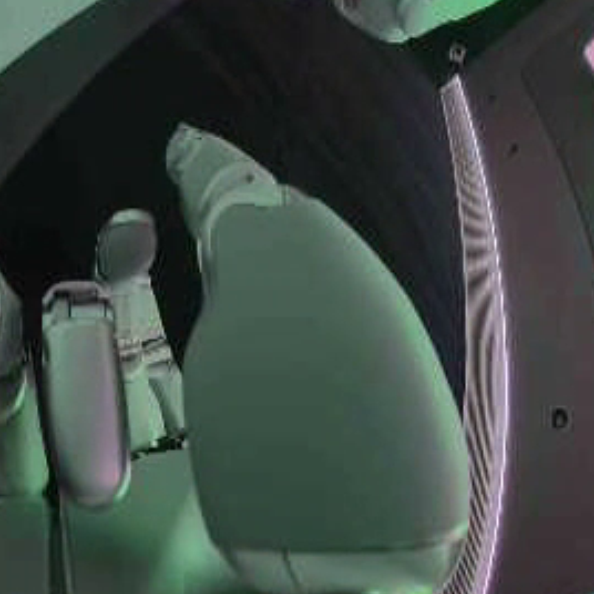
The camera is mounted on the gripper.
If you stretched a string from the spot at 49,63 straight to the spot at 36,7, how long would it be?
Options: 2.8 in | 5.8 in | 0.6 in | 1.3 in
2.8 in
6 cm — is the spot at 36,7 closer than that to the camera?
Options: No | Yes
No
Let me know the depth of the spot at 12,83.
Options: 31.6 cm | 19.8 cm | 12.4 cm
12.4 cm
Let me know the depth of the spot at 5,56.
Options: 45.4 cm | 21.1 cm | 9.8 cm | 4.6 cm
9.8 cm
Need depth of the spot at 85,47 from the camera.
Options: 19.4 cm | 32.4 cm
19.4 cm
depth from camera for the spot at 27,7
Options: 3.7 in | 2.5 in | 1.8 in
3.7 in
